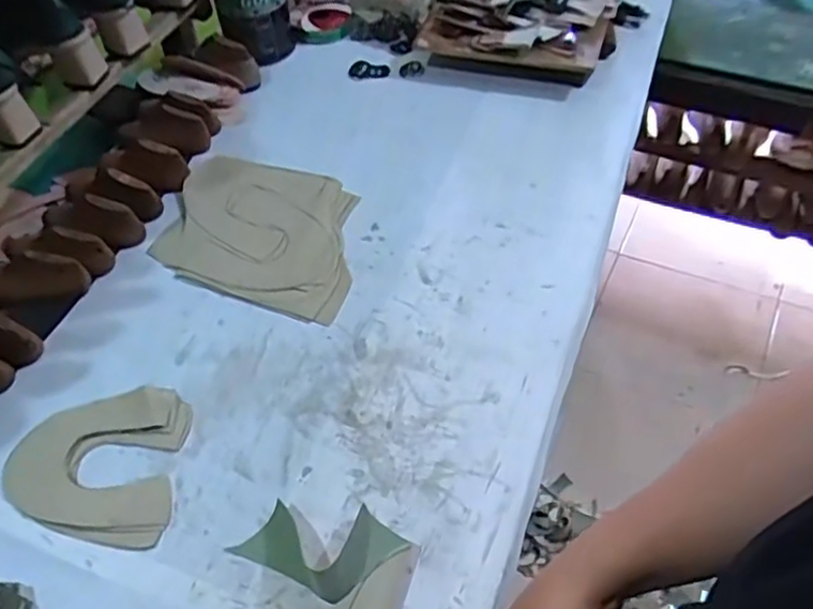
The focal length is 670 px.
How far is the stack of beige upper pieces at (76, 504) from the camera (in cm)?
66.7
